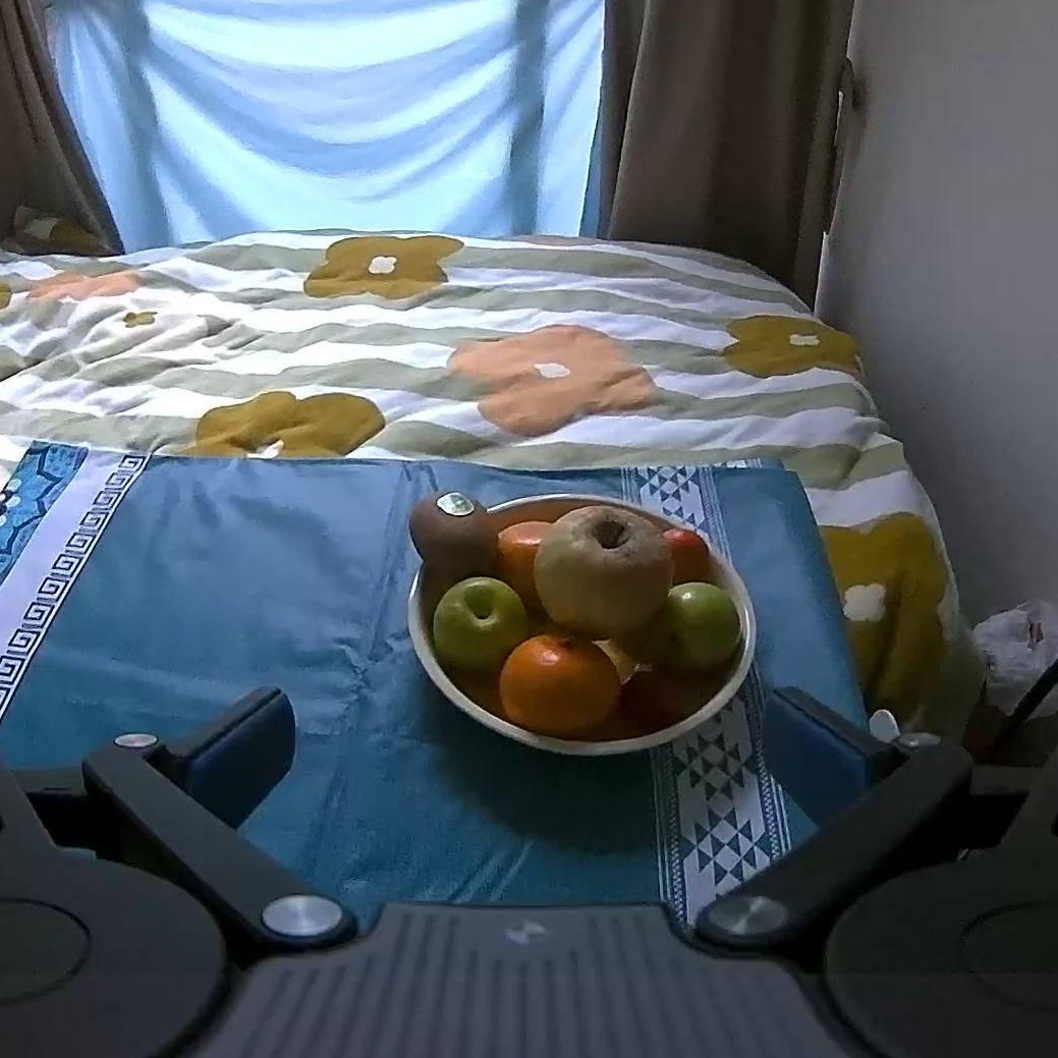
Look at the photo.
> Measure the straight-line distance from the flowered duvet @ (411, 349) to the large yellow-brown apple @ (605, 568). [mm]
approx 789 millimeters
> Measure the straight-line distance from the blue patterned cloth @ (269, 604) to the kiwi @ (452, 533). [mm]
approx 138 millimeters
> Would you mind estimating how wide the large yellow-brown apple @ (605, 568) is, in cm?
Just about 7.2 centimeters.
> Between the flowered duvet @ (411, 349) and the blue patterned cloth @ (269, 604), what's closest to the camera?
That would be the blue patterned cloth.
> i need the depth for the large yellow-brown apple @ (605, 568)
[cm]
The depth is 37.7 centimeters.
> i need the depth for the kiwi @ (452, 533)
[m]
0.426 meters.
